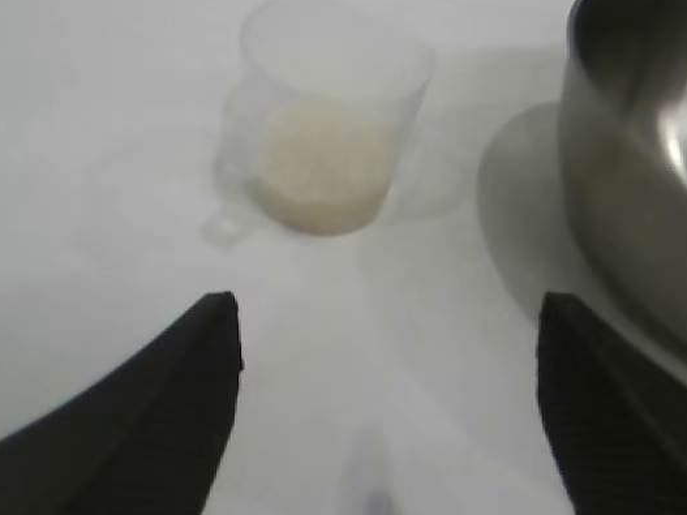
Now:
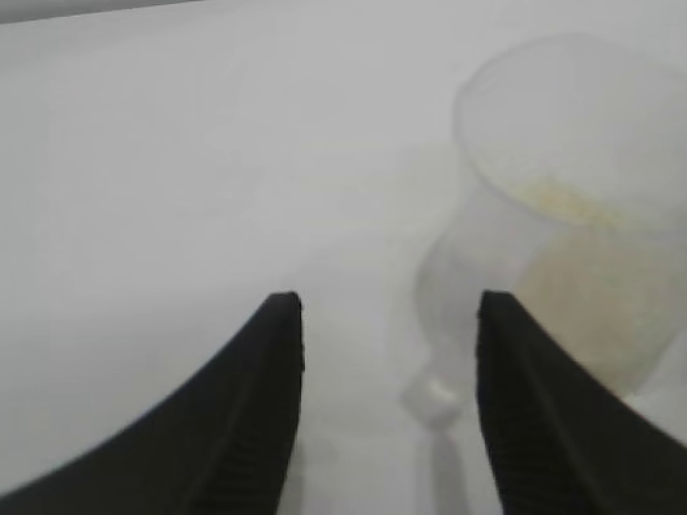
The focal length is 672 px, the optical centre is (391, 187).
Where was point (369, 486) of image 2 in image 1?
[172, 281]
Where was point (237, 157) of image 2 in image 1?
[65, 60]
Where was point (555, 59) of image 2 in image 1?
[338, 13]
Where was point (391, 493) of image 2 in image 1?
[188, 285]
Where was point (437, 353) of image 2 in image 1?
[228, 204]
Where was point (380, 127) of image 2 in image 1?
[192, 48]
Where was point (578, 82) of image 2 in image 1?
[353, 32]
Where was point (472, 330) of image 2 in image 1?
[255, 191]
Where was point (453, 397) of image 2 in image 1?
[237, 230]
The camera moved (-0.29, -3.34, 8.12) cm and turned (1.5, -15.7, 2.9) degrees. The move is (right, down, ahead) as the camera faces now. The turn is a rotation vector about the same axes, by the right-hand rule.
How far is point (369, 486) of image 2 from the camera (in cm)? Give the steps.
Match in image 1: (172, 281)
Lens distortion: small
Corrected for the turn = (172, 281) rotated by (-1.5, 15.7, -2.9) degrees = (368, 300)
Shift in y = 300 - 486 = -186 px
Pixels from centre = 300 - 187 = 113 px
Depth = (focal length * move down - pixels from centre * move ahead) / shift = (672 * (-3.34) - 113 * 8.12) / (-186) = (-2244.48 - 917.56) / (-186) = -3162.04 / (-186) = 17.0 cm
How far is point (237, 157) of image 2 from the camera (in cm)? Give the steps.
Match in image 1: (65, 60)
Lens distortion: small
Corrected for the turn = (65, 60) rotated by (-1.5, 15.7, -2.9) degrees = (266, 99)
Shift in y = 99 - 157 = -58 px
Pixels from centre = 99 - 187 = -88 px
Depth = (focal length * move down - pixels from centre * move ahead) / shift = (672 * (-3.34) - (-88) * 8.12) / (-58) = (-2244.48 - (-714.56)) / (-58) = -1529.92 / (-58) = 26.4 cm
